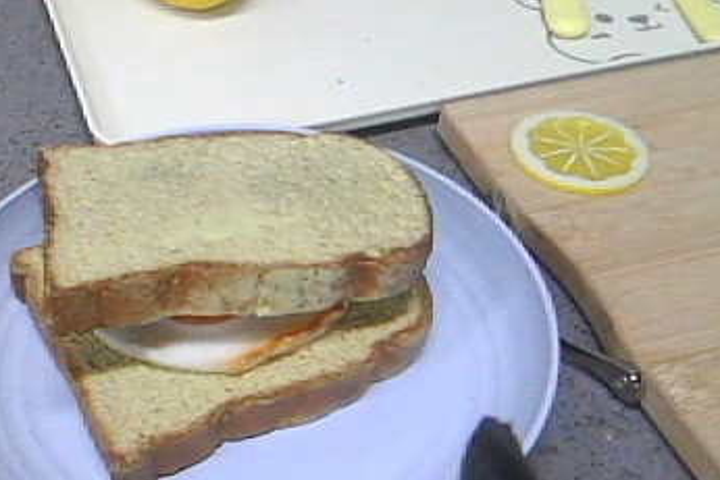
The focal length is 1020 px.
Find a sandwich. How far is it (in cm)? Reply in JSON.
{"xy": [221, 285], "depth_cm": 34.0}
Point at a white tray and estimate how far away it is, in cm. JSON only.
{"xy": [383, 9], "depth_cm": 57.7}
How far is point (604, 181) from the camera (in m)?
0.433
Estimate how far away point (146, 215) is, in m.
0.366
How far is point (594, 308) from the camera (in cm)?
39.0
